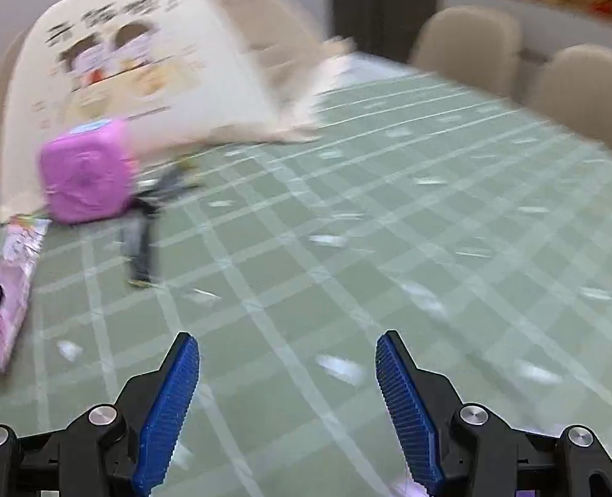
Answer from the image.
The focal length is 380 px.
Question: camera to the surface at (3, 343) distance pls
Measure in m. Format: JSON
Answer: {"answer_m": 0.190}

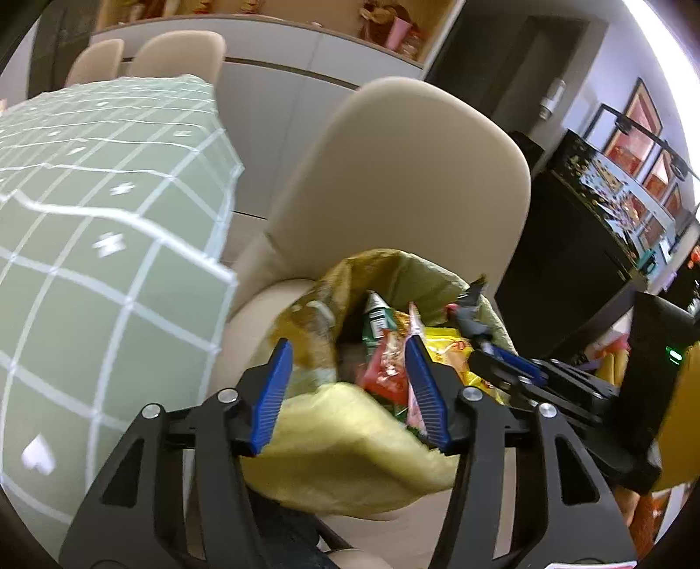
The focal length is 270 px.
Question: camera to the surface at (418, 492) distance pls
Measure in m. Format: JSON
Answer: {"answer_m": 0.127}

